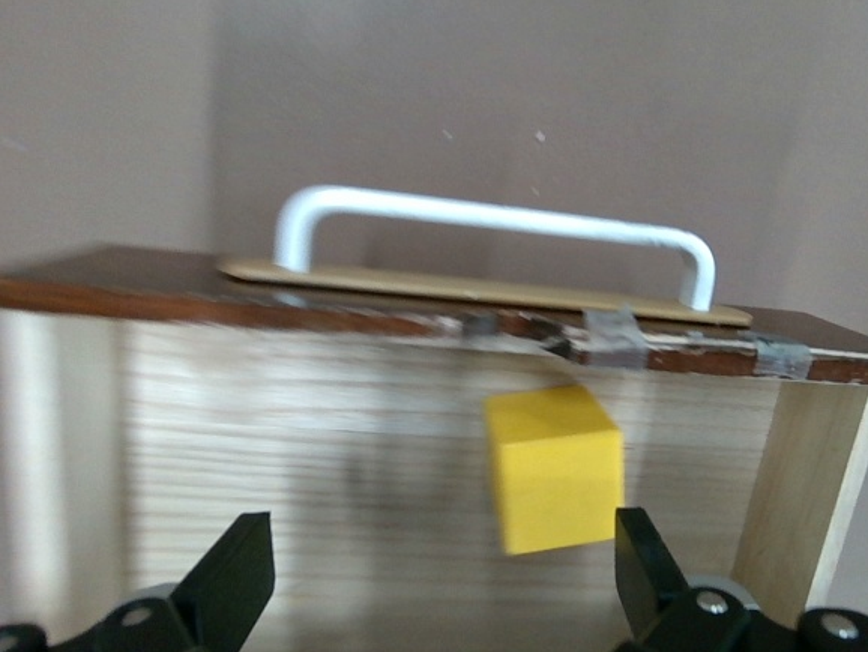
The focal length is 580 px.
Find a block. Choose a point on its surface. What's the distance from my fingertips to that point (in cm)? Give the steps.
Where the fingertips would meet: at (445, 520), depth ≈ 16.4 cm
Block: at (556, 464), depth ≈ 21.8 cm
Forward = object depth − fingertip depth = 21.8 − 16.4 = 5.4 cm
Right of the fingertips ≈ 3.8 cm
Down from the fingertips ≈ -0.1 cm
Straight-line distance = √(forward² + right² + down²) = √(5.4² + 3.8² + (-0.1)²) = 6.6 cm
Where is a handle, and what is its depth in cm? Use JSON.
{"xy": [496, 223], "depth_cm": 21.5}
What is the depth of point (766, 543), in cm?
28.4
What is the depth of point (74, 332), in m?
0.201
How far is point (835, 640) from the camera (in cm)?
9.2
